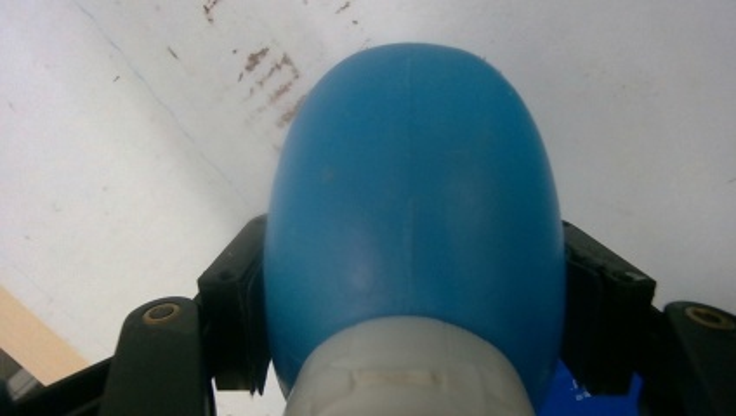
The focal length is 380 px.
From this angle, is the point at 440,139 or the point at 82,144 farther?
the point at 82,144

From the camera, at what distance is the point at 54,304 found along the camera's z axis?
0.919 ft

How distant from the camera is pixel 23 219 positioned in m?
0.256

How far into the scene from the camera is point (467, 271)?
0.064 meters

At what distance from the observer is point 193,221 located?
244 mm

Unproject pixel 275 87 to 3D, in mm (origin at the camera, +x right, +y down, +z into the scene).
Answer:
(-52, -68, 210)

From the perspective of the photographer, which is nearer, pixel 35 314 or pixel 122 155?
pixel 122 155

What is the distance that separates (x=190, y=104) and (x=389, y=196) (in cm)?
19.3

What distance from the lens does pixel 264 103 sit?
213mm

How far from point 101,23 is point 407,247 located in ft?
0.770

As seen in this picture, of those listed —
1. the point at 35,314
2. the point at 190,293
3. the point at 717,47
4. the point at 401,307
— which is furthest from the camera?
the point at 35,314

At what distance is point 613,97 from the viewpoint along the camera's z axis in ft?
0.638

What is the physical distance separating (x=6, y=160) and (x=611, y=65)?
0.363 metres

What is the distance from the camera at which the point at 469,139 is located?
2.86 inches

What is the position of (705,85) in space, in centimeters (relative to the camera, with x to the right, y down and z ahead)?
(17.0, -6.2, 18.9)

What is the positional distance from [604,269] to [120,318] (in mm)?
316

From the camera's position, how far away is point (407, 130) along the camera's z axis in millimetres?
72

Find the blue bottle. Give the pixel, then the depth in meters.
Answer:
(412,208), 0.067 meters
